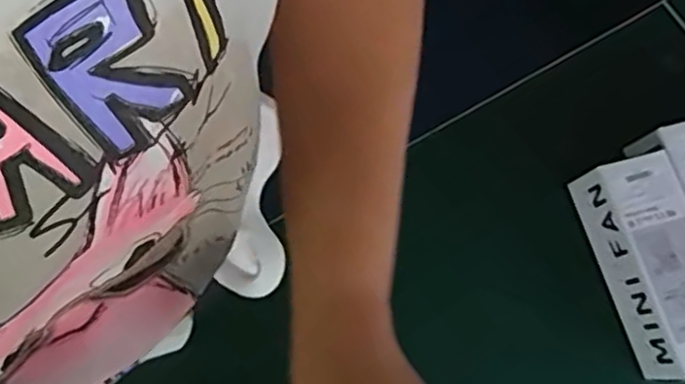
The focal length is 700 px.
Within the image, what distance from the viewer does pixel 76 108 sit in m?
0.179

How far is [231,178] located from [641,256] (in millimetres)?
425

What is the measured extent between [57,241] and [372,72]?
205 millimetres

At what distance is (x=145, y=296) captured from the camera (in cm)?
31.8

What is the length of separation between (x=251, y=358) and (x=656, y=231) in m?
0.344

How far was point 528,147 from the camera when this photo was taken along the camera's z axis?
970 mm

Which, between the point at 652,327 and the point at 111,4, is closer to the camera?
the point at 111,4

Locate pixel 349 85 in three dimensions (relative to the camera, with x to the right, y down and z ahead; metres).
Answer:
(0.003, -0.055, 0.360)

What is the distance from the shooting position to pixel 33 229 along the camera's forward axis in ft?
0.625

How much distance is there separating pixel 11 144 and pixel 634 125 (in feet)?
2.596

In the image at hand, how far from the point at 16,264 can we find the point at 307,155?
0.193m

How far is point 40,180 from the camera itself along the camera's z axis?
185mm

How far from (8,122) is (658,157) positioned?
564mm

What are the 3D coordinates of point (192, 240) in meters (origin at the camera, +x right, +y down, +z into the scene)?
(-0.067, 0.022, 0.308)

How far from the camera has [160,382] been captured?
1.944ft

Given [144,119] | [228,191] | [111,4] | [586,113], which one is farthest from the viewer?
[586,113]

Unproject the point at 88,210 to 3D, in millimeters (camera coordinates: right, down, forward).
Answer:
(-74, 6, 196)

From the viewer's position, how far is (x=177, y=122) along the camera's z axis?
0.207 meters

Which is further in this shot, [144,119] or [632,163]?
[632,163]

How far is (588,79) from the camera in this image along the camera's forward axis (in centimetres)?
87.5

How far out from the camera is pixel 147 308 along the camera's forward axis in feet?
1.075

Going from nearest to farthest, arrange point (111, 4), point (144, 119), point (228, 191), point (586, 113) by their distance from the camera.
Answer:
point (111, 4), point (144, 119), point (228, 191), point (586, 113)
